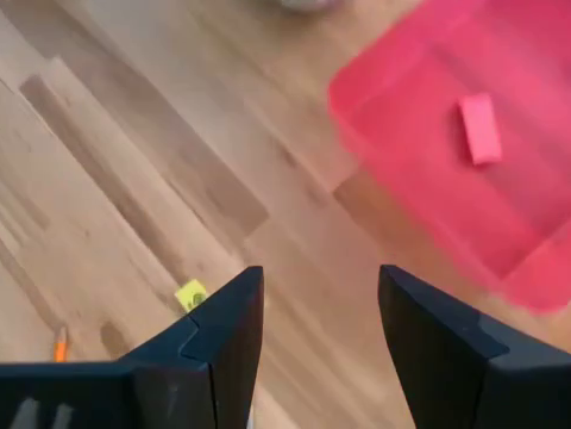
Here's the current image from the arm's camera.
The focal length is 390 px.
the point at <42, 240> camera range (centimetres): 31
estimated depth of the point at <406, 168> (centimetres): 30
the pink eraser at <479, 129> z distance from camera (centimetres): 29
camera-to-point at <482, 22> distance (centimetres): 31
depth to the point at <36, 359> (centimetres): 30
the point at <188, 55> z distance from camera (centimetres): 32
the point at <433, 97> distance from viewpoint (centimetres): 30
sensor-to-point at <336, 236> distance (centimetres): 29
